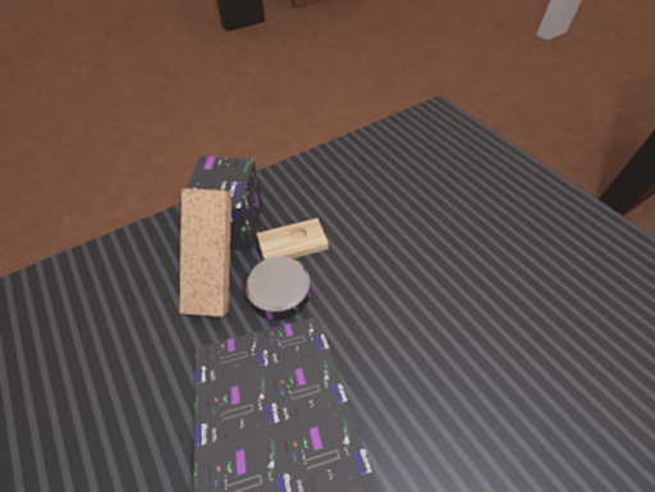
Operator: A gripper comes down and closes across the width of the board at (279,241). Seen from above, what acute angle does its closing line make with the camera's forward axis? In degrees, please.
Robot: ~19 deg
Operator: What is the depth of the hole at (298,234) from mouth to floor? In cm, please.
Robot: ~1.0 cm
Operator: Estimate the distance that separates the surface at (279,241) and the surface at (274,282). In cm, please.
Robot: ~8.9 cm
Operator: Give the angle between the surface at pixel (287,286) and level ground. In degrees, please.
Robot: ~0 deg
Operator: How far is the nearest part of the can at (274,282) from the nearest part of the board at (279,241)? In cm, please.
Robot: ~1.1 cm
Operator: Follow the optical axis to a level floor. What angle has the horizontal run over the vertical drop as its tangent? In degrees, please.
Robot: ~37 deg
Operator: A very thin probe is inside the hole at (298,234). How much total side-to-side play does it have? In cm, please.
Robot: ~2.7 cm
